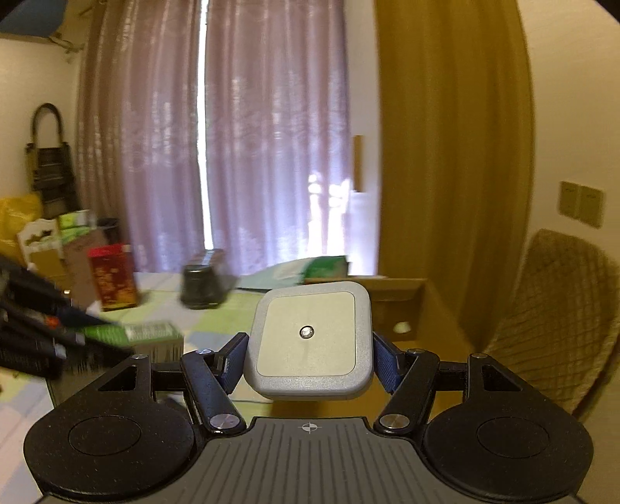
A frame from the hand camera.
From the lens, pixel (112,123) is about 138.2 cm away.
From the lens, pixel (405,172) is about 69.0 cm away.
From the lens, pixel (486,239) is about 74.6 cm away.
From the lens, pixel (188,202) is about 156.3 cm away.
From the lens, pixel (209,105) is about 136.6 cm away.
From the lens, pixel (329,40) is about 120.4 cm away.
